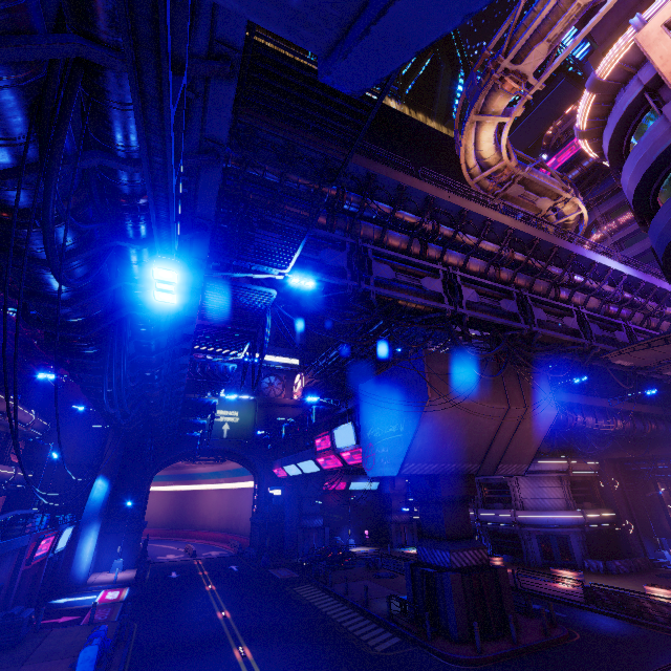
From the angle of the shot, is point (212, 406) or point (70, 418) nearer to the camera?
point (212, 406)

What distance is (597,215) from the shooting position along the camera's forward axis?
44.2 metres

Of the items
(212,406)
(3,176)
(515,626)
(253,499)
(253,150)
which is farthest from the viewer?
(253,499)

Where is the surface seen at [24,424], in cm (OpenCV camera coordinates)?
(-2736, 780, 2953)

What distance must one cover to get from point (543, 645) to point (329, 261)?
2034 cm

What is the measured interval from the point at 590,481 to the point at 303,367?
122 ft

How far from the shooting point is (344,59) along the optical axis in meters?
1.04

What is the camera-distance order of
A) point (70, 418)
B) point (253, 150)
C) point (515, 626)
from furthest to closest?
point (70, 418), point (515, 626), point (253, 150)

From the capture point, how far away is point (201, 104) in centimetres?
537

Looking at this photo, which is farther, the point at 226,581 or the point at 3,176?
the point at 226,581

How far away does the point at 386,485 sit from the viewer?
47094 mm

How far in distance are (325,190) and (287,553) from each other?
3888 centimetres

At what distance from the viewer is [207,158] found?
5.80m

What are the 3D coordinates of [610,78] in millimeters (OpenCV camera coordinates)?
(11773, -11010, 14352)

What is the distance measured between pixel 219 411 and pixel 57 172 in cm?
4196

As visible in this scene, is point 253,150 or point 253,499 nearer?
point 253,150

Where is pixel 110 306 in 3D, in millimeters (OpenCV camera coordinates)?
(-5902, -757, 8805)

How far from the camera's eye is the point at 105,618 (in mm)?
20641

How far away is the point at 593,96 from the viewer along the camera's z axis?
1509 cm

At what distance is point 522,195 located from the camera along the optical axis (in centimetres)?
2180

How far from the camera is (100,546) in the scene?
109ft

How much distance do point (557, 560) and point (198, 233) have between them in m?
40.2

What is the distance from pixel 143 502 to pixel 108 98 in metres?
42.6
